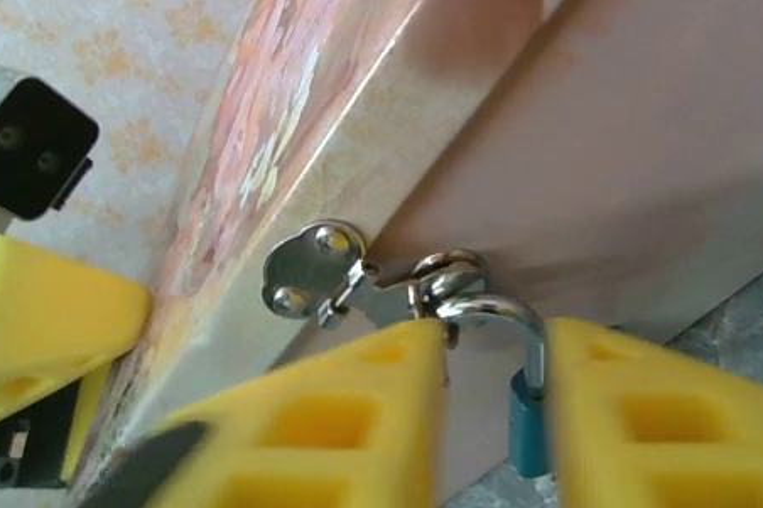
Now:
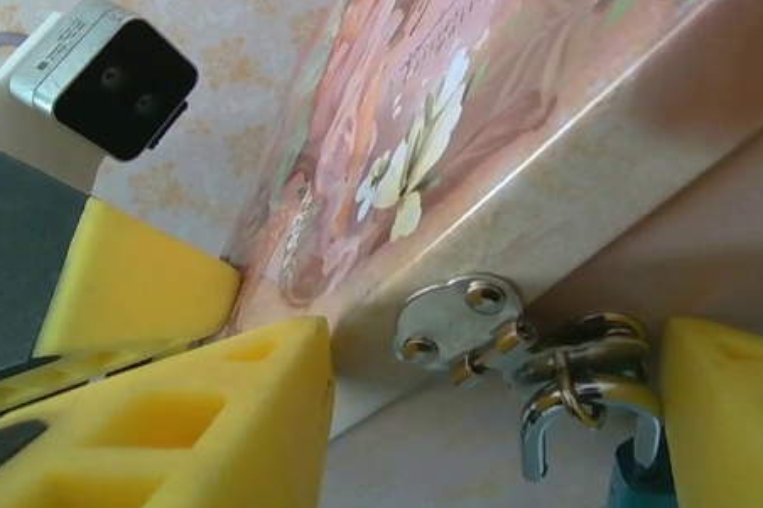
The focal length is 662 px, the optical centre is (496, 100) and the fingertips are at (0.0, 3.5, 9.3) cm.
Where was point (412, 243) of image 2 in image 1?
[269, 206]
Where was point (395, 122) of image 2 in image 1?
[271, 120]
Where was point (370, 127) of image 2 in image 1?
[254, 131]
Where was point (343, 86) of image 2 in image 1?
[237, 104]
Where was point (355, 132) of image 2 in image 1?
[244, 139]
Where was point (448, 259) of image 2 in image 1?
[295, 211]
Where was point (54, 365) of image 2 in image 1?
out of view
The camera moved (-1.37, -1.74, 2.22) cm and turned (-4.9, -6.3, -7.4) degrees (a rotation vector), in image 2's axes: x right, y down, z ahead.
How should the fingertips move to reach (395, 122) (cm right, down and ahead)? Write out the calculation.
Same point in image 1: (271, 120)
Lens distortion: small
Without the rotation = (271, 120) rotated by (4.9, 6.3, 7.4) degrees = (352, 40)
Shift in y = 40 - 122 = -82 px
Pixels from centre = 40 - 100 = -60 px
Depth = (focal length × move down - pixels from centre × move ahead) / shift = (662 × (-1.74) - (-60) × 2.22) / (-82) = (-1151.88 - (-133.2)) / (-82) = -1018.68 / (-82) = 12.4 cm
Right of the camera = (x - centre x) × depth / focal length = (395 - 496) × 12.4 / 662 = -1.9 cm
Down from the camera = (y - centre y) × depth / focal length = (122 - 100) × 12.4 / 662 = 0.4 cm
Offset = (right, down, depth) - fingertips = (-1.9, 0.4, 12.4) - (0.0, 3.5, 9.3) = (-1.9, -3.1, 3.1) cm
Would closing now pinch that exact spot? no
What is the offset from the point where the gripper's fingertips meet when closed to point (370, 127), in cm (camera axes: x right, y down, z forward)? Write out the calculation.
Same point in image 1: (254, 131)
Lens distortion: small
Without the rotation = (254, 131) rotated by (4.9, 6.3, 7.4) degrees = (335, 49)
Shift in y = 49 - 127 = -78 px
Pixels from centre = 49 - 100 = -51 px
Depth = (focal length × move down - pixels from centre × move ahead) / shift = (662 × (-1.74) - (-51) × 2.22) / (-78) = (-1151.88 - (-113.22)) / (-78) = -1038.66 / (-78) = 13.3 cm
Right of the camera = (x - centre x) × depth / focal length = (370 - 496) × 13.3 / 662 = -2.5 cm
Down from the camera = (y - centre y) × depth / focal length = (127 - 100) × 13.3 / 662 = 0.5 cm
Offset = (right, down, depth) - fingertips = (-2.5, 0.5, 13.3) - (0.0, 3.5, 9.3) = (-2.5, -3.0, 4.0) cm
Would closing now pinch that exact spot? no
